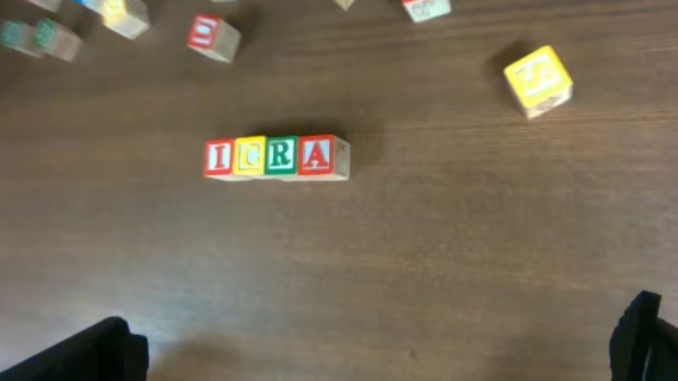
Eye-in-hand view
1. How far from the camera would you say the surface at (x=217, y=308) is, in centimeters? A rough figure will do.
about 40cm
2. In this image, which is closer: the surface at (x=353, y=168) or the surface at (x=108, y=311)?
the surface at (x=353, y=168)
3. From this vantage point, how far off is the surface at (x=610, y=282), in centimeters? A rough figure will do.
about 28cm
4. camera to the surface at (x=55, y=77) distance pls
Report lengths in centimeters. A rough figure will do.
about 54cm
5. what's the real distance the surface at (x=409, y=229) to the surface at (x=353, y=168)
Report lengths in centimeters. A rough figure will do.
about 7cm
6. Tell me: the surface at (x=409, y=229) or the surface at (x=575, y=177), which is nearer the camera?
the surface at (x=575, y=177)
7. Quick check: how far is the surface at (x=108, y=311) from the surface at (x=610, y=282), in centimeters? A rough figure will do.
about 44cm
